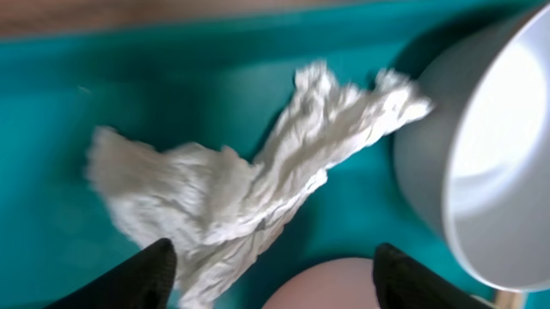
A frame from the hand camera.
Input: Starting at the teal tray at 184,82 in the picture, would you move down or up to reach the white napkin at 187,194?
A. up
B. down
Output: B
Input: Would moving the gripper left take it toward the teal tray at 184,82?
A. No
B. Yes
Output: B
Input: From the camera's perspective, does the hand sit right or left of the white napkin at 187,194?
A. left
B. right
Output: B
